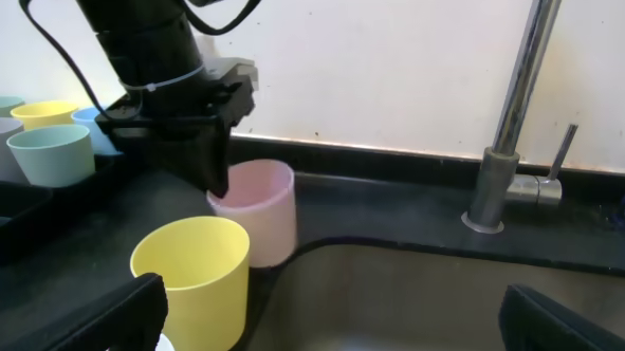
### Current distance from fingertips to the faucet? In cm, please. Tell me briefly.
Measured from the fingertips, the faucet is 33.2 cm away.

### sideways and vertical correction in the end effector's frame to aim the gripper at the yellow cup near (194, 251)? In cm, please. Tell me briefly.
Move 11.2 cm to the left and 9.8 cm down.

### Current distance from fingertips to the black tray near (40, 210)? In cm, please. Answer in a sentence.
Measured from the fingertips, the black tray near (40, 210) is 38.3 cm away.

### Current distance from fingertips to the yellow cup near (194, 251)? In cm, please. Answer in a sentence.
Measured from the fingertips, the yellow cup near (194, 251) is 20.1 cm away.

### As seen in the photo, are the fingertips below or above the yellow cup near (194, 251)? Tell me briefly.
The fingertips appear below the yellow cup near (194, 251) in the photo.

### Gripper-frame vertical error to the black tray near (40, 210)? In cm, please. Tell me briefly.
Shift 11.4 cm down.

